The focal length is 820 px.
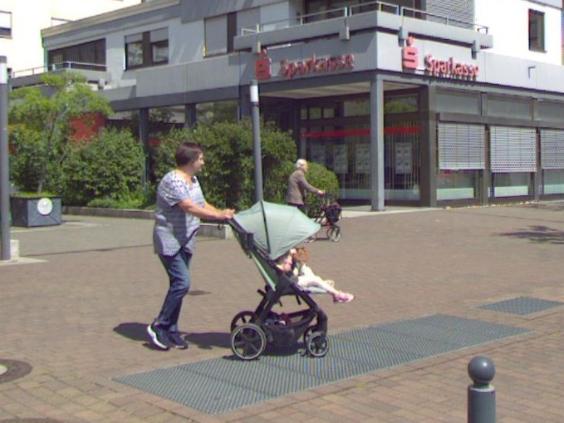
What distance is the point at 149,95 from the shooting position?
2712cm

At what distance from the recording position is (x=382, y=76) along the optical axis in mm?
20700

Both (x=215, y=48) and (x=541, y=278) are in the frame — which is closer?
(x=541, y=278)

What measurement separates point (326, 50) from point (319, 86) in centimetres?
144

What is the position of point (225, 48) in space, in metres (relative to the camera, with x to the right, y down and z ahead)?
(-1.90, -5.31, 27.54)

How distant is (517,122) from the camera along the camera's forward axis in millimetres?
25297

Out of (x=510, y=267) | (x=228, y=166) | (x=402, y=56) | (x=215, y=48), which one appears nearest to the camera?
(x=510, y=267)

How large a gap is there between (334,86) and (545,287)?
14212 millimetres

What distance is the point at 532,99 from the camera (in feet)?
86.2

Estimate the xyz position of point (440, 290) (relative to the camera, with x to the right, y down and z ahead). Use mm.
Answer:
(1748, 829, 9215)

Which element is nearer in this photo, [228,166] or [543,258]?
[543,258]

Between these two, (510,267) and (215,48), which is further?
(215,48)

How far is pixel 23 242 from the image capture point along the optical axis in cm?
1570

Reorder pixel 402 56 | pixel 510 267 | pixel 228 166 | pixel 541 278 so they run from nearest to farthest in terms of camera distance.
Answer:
pixel 541 278 → pixel 510 267 → pixel 228 166 → pixel 402 56

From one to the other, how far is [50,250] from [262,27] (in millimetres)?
13949

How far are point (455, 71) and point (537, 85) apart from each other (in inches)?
187

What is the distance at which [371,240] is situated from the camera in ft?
48.9

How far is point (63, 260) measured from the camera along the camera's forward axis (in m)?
12.3

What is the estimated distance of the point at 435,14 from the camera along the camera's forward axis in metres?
23.3

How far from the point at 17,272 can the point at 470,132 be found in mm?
15778

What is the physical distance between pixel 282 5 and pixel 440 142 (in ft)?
22.5

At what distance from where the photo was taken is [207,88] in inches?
986

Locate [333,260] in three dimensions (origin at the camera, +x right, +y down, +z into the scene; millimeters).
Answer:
(731, 657, 11838)
